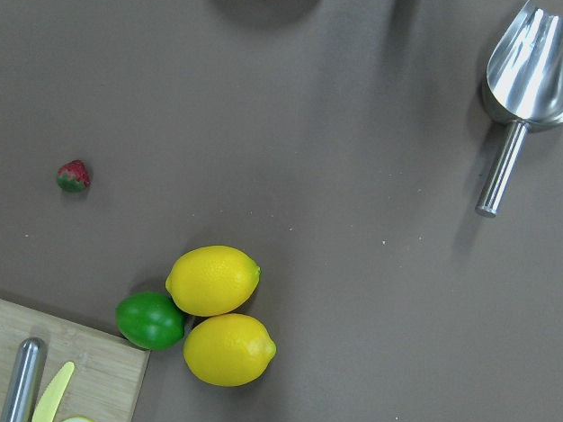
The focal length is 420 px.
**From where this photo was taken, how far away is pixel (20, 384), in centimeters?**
41.7 cm

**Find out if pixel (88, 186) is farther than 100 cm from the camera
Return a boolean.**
false

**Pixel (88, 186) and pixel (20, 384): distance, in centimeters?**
21.2 cm

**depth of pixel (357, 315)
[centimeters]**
42.8 cm

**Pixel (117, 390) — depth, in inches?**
16.7 in

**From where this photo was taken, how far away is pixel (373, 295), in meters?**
0.428 m

